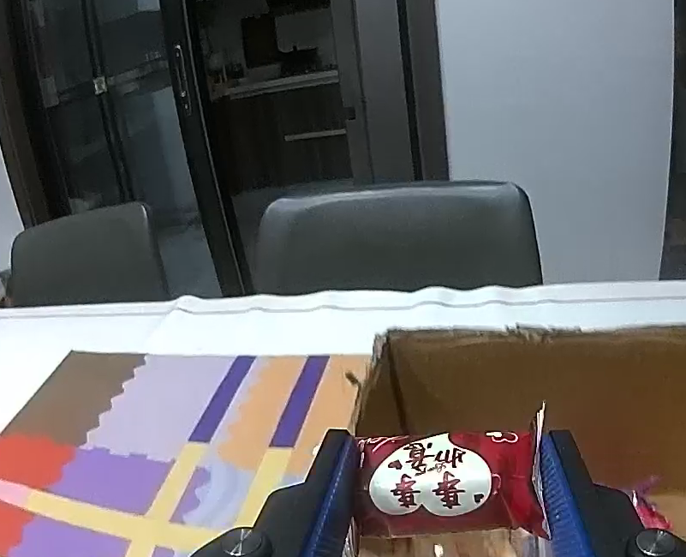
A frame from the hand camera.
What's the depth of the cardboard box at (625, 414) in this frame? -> ~0.27 meters.
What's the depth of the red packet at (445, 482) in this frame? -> ~0.11 meters.
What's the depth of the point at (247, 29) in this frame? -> ~3.49 meters.
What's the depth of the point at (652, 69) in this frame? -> ~1.06 meters.
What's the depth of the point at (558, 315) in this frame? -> ~0.54 meters.
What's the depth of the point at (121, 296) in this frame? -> ~0.86 meters.
